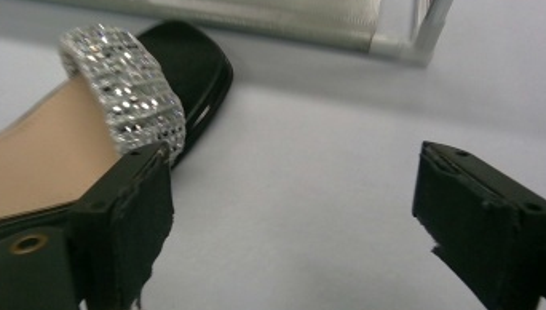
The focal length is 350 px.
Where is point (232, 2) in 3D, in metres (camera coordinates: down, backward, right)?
(-0.111, -0.248, -0.030)

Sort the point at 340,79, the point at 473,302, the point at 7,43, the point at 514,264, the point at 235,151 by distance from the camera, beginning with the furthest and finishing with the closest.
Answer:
the point at 7,43
the point at 340,79
the point at 235,151
the point at 473,302
the point at 514,264

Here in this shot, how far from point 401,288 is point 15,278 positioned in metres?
0.127

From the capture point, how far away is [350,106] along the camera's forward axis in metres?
0.191

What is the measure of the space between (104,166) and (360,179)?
0.116m

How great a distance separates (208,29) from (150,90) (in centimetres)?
11.1

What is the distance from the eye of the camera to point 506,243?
66 mm

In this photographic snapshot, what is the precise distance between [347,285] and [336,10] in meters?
0.184

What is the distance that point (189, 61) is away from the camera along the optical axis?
183 millimetres

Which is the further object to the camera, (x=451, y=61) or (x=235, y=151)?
(x=451, y=61)

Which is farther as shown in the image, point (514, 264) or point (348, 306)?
point (348, 306)

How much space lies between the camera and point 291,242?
0.486 ft

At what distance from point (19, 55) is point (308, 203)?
214mm

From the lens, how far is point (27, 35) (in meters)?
0.233

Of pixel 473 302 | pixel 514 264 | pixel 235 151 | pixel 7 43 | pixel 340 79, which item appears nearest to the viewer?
pixel 514 264

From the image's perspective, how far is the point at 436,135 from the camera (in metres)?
0.179

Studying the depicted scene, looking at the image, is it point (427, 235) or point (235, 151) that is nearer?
point (427, 235)

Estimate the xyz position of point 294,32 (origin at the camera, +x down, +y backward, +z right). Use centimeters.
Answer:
(-7.9, -22.0, 1.4)

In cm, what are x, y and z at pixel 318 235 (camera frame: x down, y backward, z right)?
(3.4, -15.0, 1.9)

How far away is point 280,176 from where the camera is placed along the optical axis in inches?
6.55

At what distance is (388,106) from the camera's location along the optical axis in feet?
0.626

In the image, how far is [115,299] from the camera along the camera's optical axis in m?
0.066
